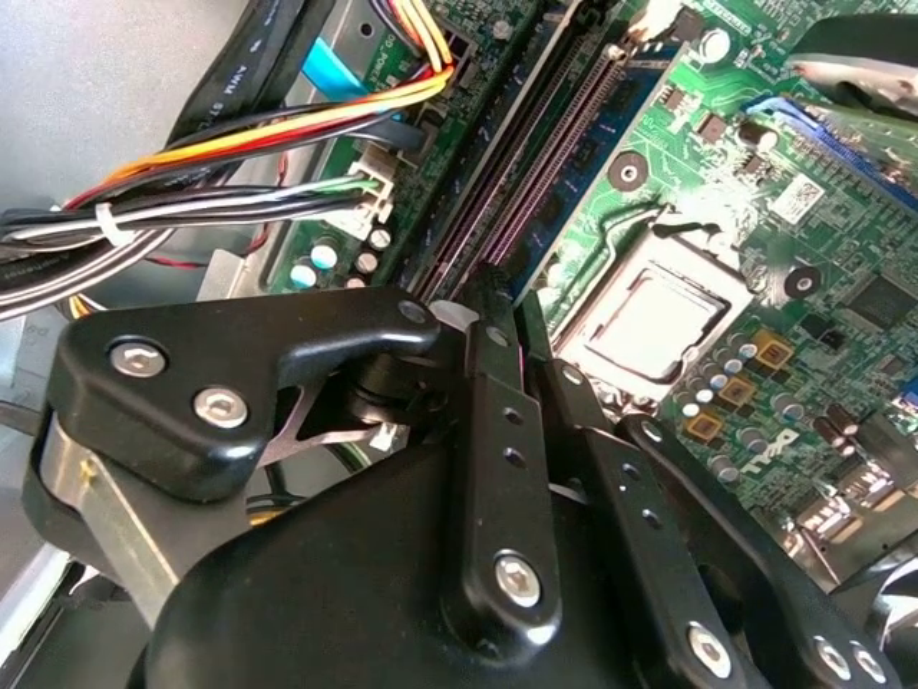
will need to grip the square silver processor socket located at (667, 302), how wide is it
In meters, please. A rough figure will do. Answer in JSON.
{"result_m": 0.05}
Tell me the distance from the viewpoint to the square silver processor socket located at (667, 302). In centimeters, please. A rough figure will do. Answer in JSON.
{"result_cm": 19}
